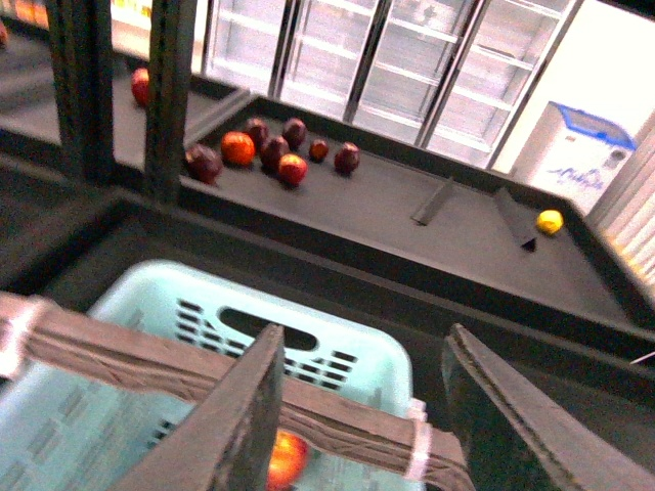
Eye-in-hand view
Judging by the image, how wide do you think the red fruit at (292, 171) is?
To grasp the red fruit at (292, 171), the gripper must open about 72 mm.

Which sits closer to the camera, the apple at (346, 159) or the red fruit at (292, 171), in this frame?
Measured from the camera, the closer of the apple at (346, 159) and the red fruit at (292, 171) is the red fruit.

